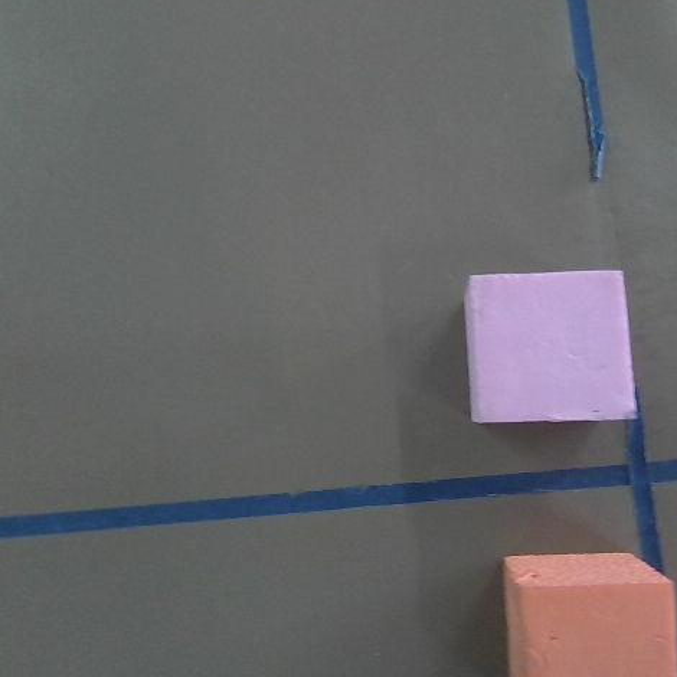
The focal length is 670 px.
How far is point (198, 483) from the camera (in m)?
0.323
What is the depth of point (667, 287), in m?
0.330
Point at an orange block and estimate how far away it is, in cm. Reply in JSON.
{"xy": [588, 615], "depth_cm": 25.0}
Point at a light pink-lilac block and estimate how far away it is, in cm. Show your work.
Position in the image: (549, 346)
Opposite edges: (468, 350), (628, 344)
Span in pixels = √((628 − 468)² + (350 − 344)²) = 160 px
True span ≈ 6.4 cm
Distance from the camera = focal length × true span ÷ span in pixels = 670 × 6.4 ÷ 160 = 26.8 cm
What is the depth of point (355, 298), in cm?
33.2
